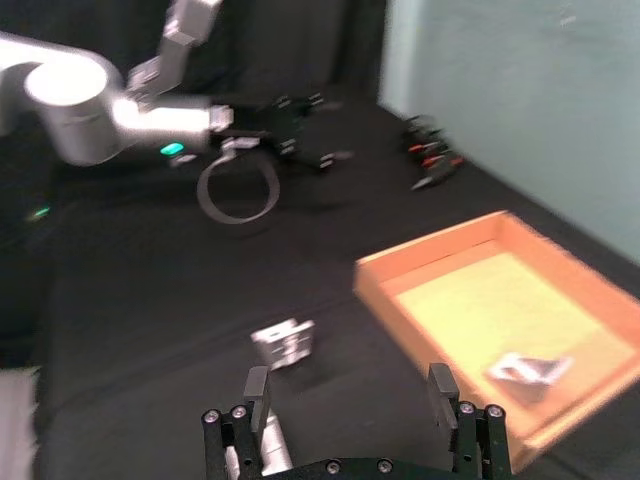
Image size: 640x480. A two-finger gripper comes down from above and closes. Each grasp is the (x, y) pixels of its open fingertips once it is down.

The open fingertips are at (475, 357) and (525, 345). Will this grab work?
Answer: No

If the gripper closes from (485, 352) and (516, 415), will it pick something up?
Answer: No

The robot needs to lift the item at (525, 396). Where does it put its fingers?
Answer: [[516, 409], [544, 357]]

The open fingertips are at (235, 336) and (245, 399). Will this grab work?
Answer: No

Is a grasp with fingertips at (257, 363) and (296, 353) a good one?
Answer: No

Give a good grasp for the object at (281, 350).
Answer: [[278, 330], [296, 385]]

